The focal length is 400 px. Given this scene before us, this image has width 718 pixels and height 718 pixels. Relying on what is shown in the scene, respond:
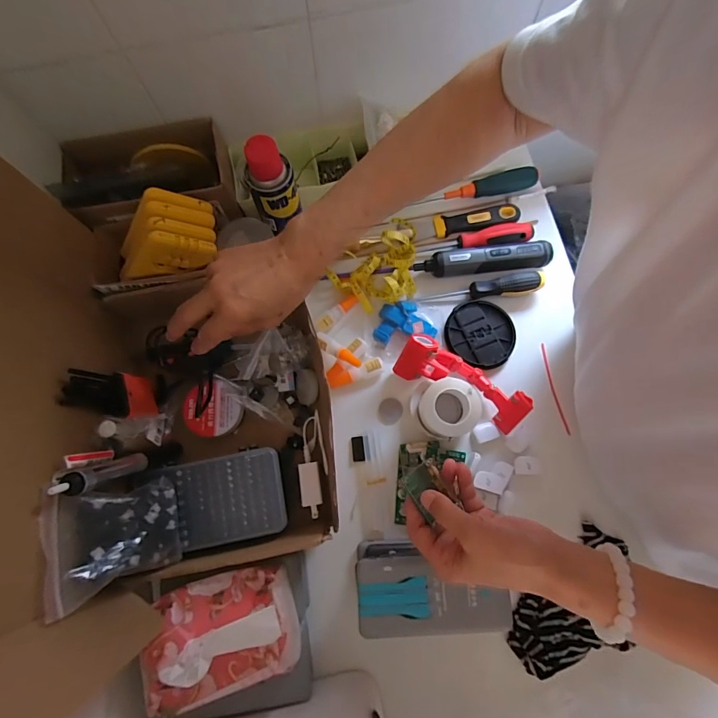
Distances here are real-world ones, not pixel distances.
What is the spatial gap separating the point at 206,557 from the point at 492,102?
0.486 meters

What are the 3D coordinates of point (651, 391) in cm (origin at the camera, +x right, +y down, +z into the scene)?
(21.2, 2.4, 28.9)

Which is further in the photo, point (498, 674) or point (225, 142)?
point (225, 142)

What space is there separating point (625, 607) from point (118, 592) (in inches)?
16.41

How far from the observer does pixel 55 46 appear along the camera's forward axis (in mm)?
366

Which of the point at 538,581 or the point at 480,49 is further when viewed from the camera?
the point at 480,49

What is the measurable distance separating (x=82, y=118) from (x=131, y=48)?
106mm

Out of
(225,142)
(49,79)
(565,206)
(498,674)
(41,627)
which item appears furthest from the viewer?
(565,206)

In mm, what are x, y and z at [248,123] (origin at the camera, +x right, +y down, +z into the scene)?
(-135, -288, 487)

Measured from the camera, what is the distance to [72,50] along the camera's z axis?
1.220 ft

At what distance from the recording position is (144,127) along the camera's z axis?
46.3 centimetres

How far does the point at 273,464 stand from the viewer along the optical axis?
44.5 cm

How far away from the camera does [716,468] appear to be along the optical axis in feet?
0.785

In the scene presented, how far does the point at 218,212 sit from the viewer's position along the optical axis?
48.9 cm

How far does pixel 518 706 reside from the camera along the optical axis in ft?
1.329

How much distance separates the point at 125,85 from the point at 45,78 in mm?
69

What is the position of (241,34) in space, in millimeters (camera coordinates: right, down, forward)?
(-115, -318, 389)

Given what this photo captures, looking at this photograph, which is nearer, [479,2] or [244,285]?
[244,285]

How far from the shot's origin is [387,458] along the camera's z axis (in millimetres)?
483

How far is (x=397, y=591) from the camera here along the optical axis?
0.377 meters

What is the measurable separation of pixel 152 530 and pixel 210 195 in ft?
1.190

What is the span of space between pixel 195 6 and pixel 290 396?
1.287 ft

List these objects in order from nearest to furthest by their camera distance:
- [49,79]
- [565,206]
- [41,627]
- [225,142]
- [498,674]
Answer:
[41,627] → [49,79] → [498,674] → [225,142] → [565,206]
